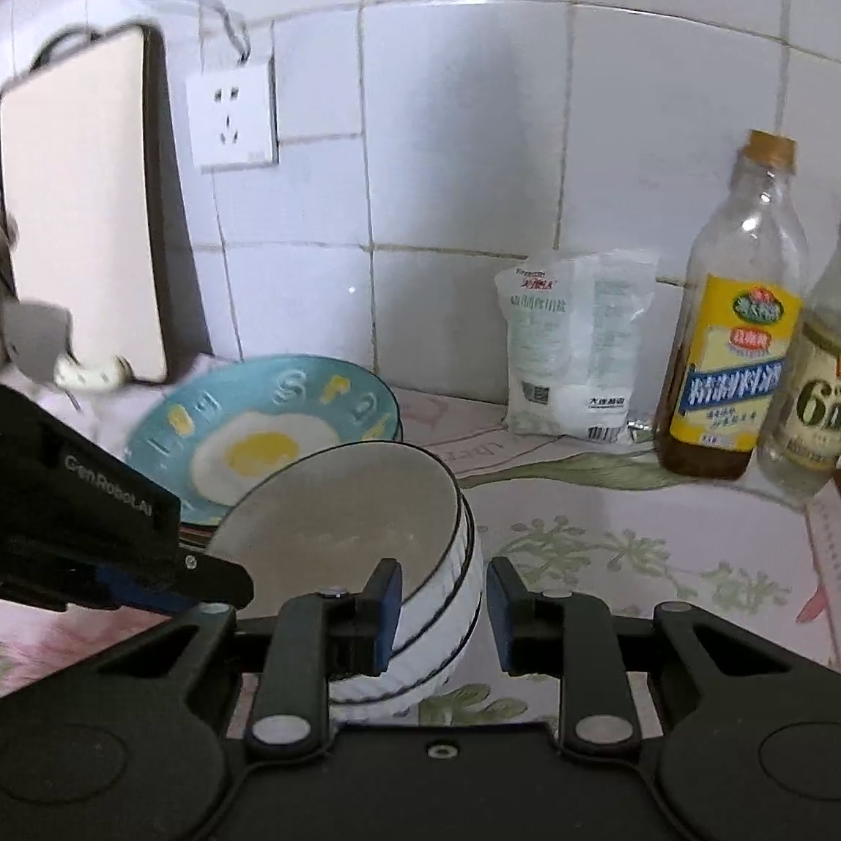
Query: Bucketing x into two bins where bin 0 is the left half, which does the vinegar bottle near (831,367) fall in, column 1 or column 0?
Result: column 1
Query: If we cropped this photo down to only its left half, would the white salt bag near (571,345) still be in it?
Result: no
